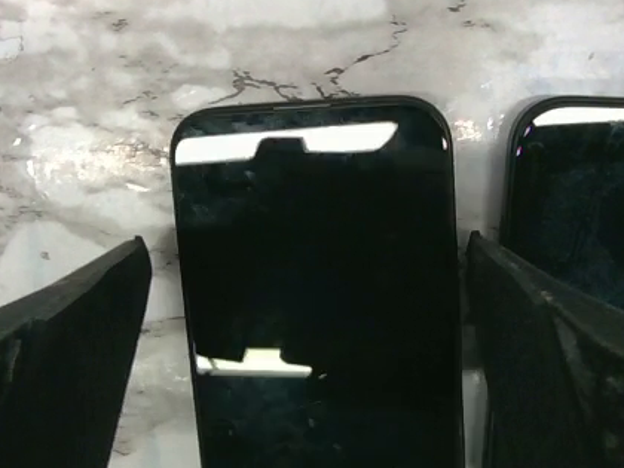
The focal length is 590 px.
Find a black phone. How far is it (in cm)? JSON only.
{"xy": [314, 309], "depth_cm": 15.0}
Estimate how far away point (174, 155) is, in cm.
14.7
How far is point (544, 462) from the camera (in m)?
0.096
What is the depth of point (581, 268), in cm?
14.4
